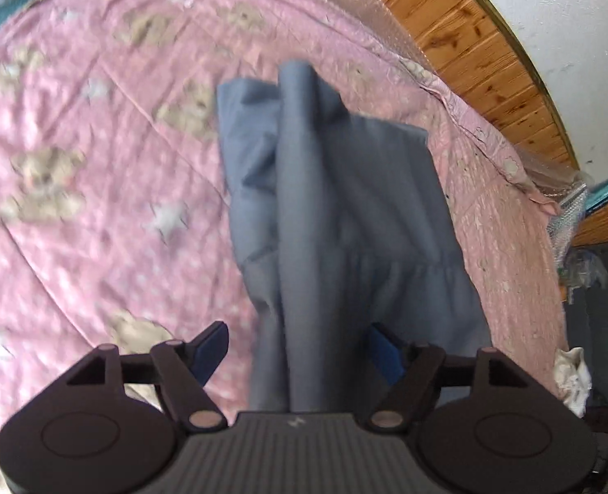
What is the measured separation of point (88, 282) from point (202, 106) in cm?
15.2

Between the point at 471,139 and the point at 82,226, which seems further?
the point at 471,139

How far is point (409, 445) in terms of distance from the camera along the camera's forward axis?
0.050 meters

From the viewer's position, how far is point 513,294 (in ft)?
1.404

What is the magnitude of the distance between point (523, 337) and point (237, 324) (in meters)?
0.506

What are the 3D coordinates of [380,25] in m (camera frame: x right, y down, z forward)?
(0.120, -0.351, 0.373)

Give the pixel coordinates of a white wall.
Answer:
[574, 41]

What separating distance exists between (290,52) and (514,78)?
522 mm

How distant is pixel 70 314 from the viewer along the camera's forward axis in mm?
119

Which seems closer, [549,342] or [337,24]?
[337,24]

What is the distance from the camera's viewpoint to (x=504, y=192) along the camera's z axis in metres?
0.579

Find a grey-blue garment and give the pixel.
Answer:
(349, 193)

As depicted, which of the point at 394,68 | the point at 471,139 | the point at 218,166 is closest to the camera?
the point at 218,166

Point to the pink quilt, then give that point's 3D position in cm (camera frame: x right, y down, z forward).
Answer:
[90,234], at (-11.8, -0.8, 13.7)

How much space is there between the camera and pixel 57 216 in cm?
12.8

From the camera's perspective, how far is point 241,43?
0.840 ft

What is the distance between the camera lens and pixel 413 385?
0.070 meters

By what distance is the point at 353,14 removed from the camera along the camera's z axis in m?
0.348

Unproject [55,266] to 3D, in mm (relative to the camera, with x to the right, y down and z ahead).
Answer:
(-132, 8, 121)

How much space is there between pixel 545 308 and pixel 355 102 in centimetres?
66.7
